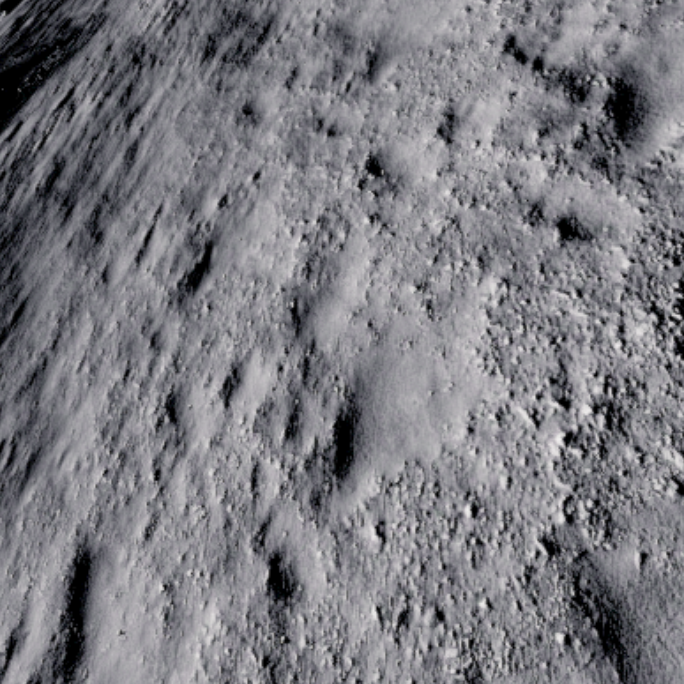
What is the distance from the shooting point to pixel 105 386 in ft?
28.0

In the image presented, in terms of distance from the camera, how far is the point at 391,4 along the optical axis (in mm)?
8708

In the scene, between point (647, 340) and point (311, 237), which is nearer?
point (647, 340)

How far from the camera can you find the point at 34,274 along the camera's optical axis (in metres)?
11.9

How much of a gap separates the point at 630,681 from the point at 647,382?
1866mm

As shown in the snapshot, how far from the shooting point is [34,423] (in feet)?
30.3

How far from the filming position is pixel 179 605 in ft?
19.8

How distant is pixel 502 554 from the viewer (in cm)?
455

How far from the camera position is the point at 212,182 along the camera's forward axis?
9441 mm

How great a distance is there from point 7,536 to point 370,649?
6.13 metres

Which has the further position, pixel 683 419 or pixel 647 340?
pixel 647 340

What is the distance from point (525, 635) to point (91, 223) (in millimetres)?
10850

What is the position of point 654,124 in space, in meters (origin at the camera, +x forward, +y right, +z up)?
(5.25, 2.82, 2.00)

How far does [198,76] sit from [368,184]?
7325 mm

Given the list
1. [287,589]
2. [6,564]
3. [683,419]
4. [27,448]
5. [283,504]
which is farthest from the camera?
[27,448]

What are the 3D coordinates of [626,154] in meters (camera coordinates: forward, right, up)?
(5.28, 2.57, 1.74)

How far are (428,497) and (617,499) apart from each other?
139cm

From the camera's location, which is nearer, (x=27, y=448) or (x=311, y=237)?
(x=311, y=237)

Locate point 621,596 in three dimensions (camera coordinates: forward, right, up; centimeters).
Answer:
(408, 172, -155)

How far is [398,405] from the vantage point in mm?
5541

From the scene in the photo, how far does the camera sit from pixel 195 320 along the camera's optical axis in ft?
26.2

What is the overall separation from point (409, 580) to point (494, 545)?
74 centimetres

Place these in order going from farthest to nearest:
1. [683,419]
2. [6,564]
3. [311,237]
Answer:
[6,564] → [311,237] → [683,419]
